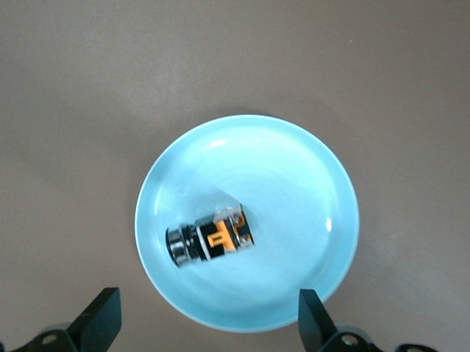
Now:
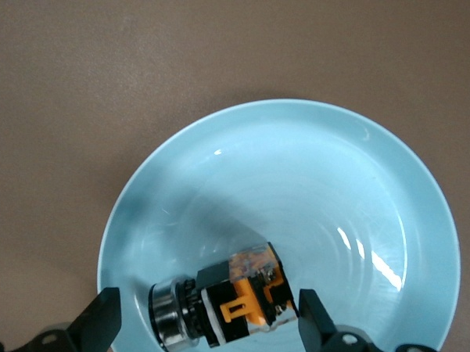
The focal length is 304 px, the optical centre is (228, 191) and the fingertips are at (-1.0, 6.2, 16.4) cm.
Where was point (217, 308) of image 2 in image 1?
[205, 238]
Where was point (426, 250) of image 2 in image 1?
[341, 207]
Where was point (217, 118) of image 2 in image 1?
[208, 126]
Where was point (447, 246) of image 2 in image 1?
[351, 204]
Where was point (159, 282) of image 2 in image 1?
[171, 226]
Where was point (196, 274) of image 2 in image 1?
[194, 222]
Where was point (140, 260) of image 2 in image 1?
[160, 215]
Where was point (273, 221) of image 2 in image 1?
[243, 190]
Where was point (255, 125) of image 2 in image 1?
[232, 130]
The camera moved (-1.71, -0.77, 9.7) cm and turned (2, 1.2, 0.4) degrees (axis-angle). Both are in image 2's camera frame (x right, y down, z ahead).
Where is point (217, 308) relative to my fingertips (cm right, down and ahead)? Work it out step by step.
In image 1: (205, 238)
Lens distortion: small
With the camera's turn undone = (205, 238) rotated by (-2, -1.2, -0.4) degrees = (199, 249)
Shift in y = 249 - 308 = -59 px
Pixels from centre = 249 - 191 = 58 px
Depth = (focal length · move down - pixels from centre · move ahead) / shift = (304 · (-0.77) - 58 · 9.7) / (-59) = (-234.08 - 562.6) / (-59) = -796.68 / (-59) = 13.5 cm
Right of the camera = (x - centre x) · depth / focal length = (217 - 228) · 13.5 / 304 = -0.5 cm
Down from the camera = (y - centre y) · depth / focal length = (308 - 191) · 13.5 / 304 = 5.2 cm
Offset = (right, down, depth) - fingertips = (-0.5, 5.2, 13.5) - (-1.0, 6.2, 16.4) = (0.5, -1.0, -2.9) cm
Between the fingers? maybe
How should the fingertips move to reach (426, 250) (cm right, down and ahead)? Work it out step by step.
In image 1: (341, 207)
Lens distortion: small
With the camera's turn undone = (341, 207) rotated by (-2, -1.2, -0.4) degrees = (334, 217)
Shift in x = 334 - 426 = -92 px
Pixels from centre = 334 - 228 = 106 px
Depth = (focal length · move right - pixels from centre · move ahead) / shift = (304 · (-1.71) - 106 · 9.7) / (-92) = (-519.84 - 1028.2) / (-92) = -1548.04 / (-92) = 16.8 cm
Right of the camera ≈ 11.1 cm
Down from the camera ≈ 3.3 cm
Offset = (right, down, depth) - fingertips = (11.1, 3.3, 16.8) - (-1.0, 6.2, 16.4) = (12.1, -2.9, 0.4) cm
Between the fingers? no
